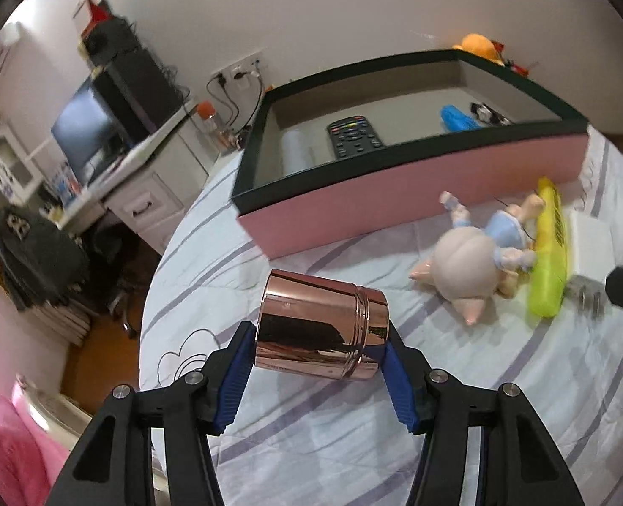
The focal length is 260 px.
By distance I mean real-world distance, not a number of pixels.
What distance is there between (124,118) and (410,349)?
1.091 meters

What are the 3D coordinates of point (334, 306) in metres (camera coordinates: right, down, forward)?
(0.009, 0.021, 0.101)

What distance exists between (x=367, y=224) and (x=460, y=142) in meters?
0.079

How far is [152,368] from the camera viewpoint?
160 millimetres

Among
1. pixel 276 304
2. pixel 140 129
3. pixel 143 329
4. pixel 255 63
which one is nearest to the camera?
pixel 276 304

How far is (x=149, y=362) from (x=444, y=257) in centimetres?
21.7

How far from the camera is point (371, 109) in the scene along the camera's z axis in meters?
0.276

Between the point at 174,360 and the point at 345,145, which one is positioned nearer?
the point at 174,360

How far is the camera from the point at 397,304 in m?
0.134

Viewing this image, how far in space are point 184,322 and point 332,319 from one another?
13.4 cm

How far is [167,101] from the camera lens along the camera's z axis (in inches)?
32.22

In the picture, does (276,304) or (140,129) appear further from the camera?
(140,129)

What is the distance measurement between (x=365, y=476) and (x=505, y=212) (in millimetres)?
155

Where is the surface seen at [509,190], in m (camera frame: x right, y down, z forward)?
(0.141, -0.046, 0.142)

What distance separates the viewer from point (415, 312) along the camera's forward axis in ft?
0.420

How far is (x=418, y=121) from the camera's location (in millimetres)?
230

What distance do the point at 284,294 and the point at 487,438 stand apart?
0.302ft

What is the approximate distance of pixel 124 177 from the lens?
673 mm

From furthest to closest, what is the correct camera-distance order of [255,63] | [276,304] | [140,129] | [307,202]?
1. [255,63]
2. [140,129]
3. [307,202]
4. [276,304]

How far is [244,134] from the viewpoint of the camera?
101.2 cm

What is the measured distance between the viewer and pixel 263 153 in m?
0.219

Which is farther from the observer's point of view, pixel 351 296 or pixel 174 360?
pixel 174 360

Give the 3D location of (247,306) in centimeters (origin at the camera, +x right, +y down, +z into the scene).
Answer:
(-4.3, 3.5, 16.7)
